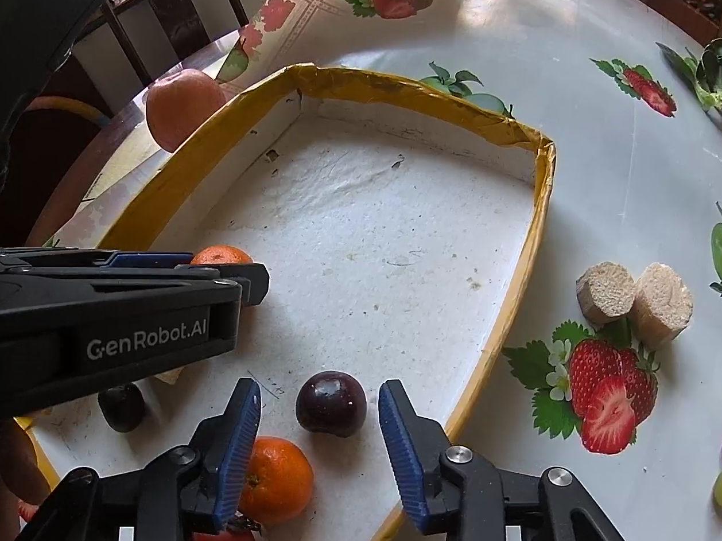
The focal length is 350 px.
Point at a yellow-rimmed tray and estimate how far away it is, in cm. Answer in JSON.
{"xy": [392, 203], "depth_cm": 19.2}
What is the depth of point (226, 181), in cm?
22.0
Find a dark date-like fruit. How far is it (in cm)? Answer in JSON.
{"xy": [331, 398], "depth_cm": 13.1}
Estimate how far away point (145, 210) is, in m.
0.183
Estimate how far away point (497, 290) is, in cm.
15.5
